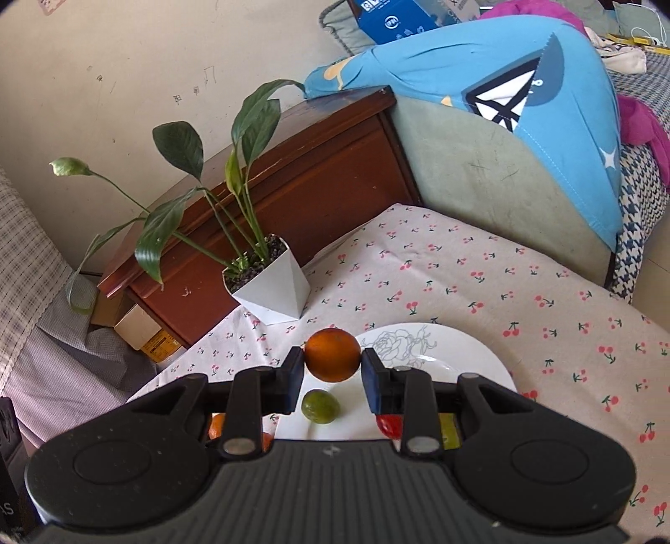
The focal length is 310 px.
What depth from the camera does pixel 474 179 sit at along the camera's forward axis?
0.35 m

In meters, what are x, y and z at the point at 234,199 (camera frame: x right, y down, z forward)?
(-0.119, -0.102, 0.367)

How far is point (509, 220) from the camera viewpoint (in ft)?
1.09

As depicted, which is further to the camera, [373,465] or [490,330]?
[490,330]

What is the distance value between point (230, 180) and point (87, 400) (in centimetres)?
51.2

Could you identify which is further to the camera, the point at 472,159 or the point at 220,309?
the point at 220,309

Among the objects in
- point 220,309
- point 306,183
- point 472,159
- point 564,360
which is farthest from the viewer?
point 220,309

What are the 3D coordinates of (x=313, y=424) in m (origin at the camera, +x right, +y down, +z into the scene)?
(-0.015, 0.126, 0.253)

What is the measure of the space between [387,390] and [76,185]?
86.5cm

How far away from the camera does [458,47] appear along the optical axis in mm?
222

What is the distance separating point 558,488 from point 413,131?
44.4 cm

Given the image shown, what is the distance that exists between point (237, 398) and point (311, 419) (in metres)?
0.19

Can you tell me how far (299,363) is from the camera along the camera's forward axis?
0.401 feet

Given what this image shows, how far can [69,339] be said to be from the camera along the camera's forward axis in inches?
16.27

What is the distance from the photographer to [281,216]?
41.5 centimetres

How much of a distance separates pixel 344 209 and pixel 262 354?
0.766 feet

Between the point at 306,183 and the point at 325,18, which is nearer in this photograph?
the point at 306,183

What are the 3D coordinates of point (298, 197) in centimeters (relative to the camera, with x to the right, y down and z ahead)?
(-4.3, -11.3, 41.2)

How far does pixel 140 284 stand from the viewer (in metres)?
0.37

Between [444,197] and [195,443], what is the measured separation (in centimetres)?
46.1

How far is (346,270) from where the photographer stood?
1.353 ft

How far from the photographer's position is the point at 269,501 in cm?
4.2

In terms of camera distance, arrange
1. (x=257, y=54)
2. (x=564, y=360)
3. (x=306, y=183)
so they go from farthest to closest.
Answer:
1. (x=257, y=54)
2. (x=306, y=183)
3. (x=564, y=360)
